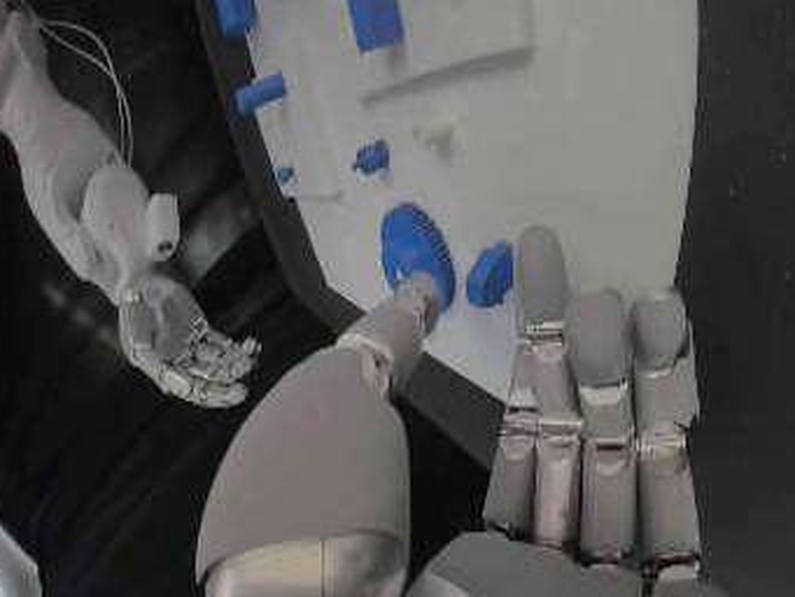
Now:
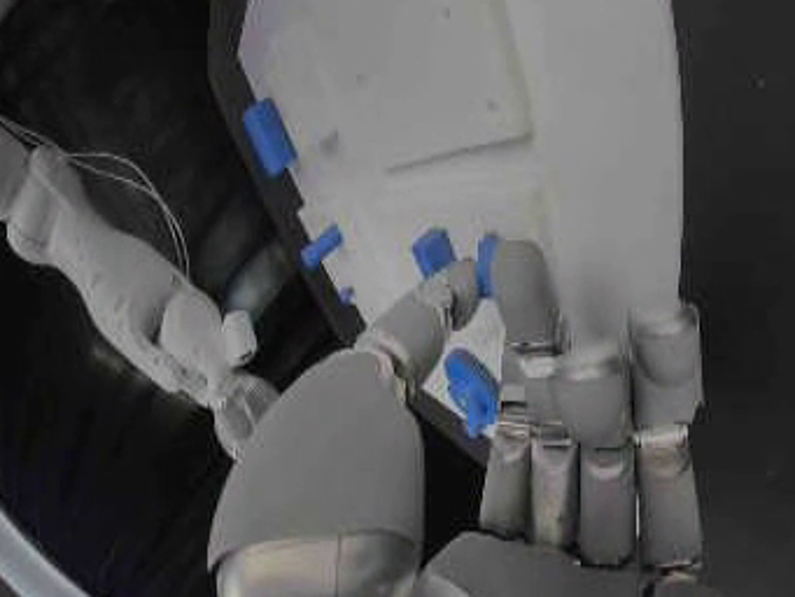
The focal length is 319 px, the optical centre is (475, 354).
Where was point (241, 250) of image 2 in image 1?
[202, 188]
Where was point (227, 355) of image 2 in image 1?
[146, 244]
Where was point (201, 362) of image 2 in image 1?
[115, 243]
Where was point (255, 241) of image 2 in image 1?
[217, 180]
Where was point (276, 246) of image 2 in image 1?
[238, 189]
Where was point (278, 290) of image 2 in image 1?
[236, 238]
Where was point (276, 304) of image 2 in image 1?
[232, 253]
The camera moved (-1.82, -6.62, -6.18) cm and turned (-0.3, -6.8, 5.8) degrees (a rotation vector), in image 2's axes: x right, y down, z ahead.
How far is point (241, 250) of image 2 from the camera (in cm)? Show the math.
Same point in image 1: (202, 188)
Lens distortion: too large to triangulate
Depth ~ 99.4 cm
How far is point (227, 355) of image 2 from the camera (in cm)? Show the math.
Same point in image 1: (146, 244)
Lens distortion: too large to triangulate
Depth ~ 33.5 cm
